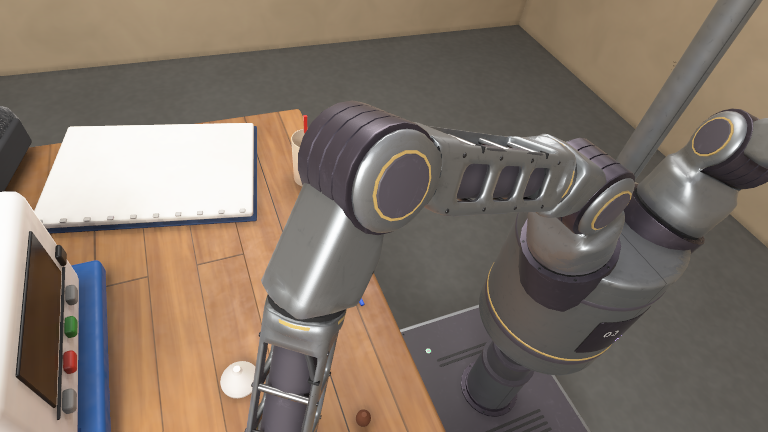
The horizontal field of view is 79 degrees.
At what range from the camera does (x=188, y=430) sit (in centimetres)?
104.9

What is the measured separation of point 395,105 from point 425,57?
0.724 metres

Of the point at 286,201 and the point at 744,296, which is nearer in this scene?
the point at 286,201

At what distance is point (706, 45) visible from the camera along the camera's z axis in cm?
72.1

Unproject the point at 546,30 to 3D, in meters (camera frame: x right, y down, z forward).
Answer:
(1.379, -1.574, 3.952)

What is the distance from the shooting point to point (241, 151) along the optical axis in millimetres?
1615

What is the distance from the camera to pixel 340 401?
112.7 cm

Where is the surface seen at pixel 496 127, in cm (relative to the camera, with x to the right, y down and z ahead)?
(77.0, -60.6, 318.6)

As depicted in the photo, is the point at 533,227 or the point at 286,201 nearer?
the point at 533,227

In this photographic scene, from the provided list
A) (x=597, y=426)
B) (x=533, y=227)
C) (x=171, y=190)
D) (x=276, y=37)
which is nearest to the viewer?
(x=533, y=227)

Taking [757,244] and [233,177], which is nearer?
[233,177]

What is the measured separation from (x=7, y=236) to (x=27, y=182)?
2.430ft

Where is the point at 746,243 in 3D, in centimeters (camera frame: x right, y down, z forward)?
(210.8, 16.0, 270.8)

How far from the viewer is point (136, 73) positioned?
3.144 metres

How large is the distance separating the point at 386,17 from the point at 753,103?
2.507 metres

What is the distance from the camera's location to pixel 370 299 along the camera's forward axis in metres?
1.323

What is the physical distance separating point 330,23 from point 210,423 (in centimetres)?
316.1

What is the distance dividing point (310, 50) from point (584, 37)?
2.116 metres

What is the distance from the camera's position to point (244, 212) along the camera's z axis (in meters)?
1.433

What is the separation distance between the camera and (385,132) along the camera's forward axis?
402mm

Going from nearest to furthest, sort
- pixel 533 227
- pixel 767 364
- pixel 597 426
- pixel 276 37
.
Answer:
pixel 533 227 < pixel 597 426 < pixel 767 364 < pixel 276 37

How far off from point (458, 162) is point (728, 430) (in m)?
2.236

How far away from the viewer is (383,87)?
11.007ft
